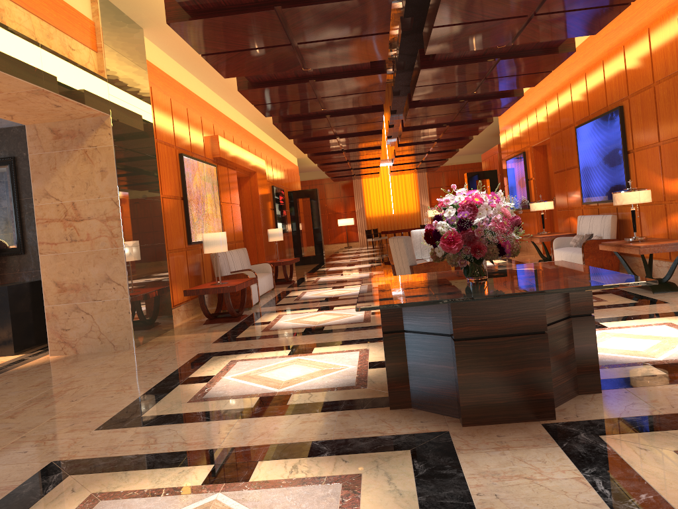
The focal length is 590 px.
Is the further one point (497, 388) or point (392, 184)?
point (392, 184)

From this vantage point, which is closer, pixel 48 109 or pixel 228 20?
pixel 228 20

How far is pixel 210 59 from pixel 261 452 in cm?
498

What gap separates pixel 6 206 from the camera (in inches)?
315

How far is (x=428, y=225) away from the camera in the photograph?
13.2ft

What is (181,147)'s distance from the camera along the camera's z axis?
9.46 meters

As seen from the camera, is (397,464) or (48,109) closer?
(397,464)

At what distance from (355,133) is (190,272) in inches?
250

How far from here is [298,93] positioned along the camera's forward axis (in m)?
9.06

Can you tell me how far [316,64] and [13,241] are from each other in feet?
15.6

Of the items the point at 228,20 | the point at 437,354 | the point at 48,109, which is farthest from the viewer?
the point at 48,109

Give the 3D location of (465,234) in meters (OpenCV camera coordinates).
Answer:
(0.79, 0.02, 3.69)

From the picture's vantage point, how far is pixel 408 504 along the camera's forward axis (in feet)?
8.12

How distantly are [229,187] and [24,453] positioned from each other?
9.10 m

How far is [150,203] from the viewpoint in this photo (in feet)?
25.5

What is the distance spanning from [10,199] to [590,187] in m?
9.30

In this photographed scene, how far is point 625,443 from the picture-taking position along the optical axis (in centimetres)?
287

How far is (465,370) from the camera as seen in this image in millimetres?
3295

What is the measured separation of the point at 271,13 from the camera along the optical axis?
5.62 m

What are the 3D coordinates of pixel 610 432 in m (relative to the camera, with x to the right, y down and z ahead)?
(1.39, 1.03, 3.02)

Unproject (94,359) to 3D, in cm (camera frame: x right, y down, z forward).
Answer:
(-269, 141, 645)

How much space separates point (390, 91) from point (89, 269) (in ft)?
28.4

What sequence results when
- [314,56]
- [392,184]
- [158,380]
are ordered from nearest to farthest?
[158,380]
[314,56]
[392,184]
